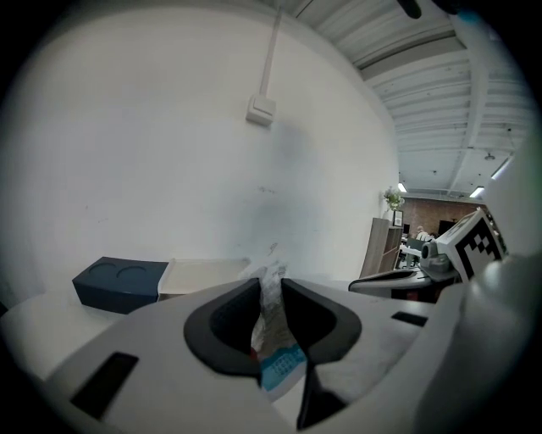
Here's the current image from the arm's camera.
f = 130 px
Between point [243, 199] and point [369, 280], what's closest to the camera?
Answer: point [369, 280]
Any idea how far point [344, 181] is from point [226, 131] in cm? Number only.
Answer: 60.2
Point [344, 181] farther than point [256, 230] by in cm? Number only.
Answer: 19.1
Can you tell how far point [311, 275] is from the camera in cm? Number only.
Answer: 58.9
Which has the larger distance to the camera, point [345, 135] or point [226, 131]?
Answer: point [345, 135]
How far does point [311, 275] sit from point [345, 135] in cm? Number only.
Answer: 79.2
